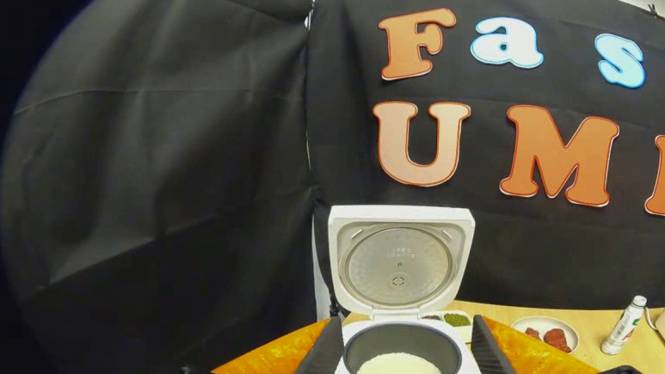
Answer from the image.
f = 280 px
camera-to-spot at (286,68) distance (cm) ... 94
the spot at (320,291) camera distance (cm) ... 116
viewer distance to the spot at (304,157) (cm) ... 107
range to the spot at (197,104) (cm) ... 66
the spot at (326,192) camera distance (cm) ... 109
